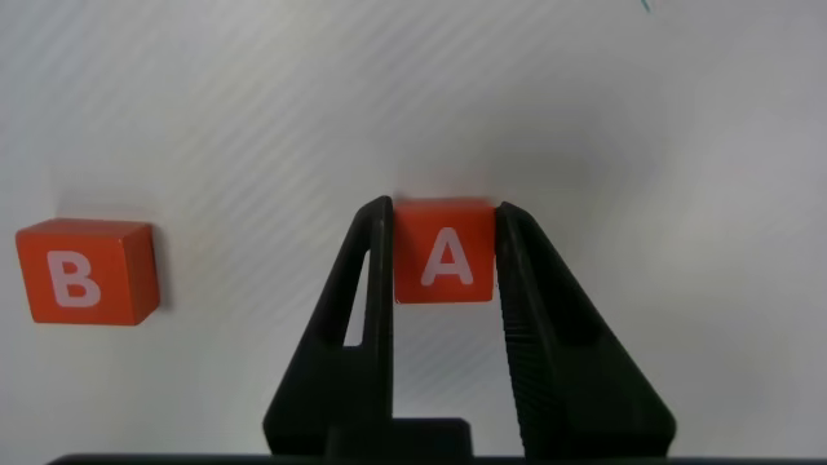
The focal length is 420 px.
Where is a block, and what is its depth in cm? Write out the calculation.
Position in the image: (87, 257)
Edges: (87, 220), (87, 323)
Apparent span = 323 - 220 = 103 px
Physical span ~ 3.1 cm
Distance from the camera = focal length * physical span / apparent span = 420 * 3.1 / 103 = 12.6 cm
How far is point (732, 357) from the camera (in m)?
0.16
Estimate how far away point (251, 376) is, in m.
0.15
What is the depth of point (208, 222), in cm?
13.2
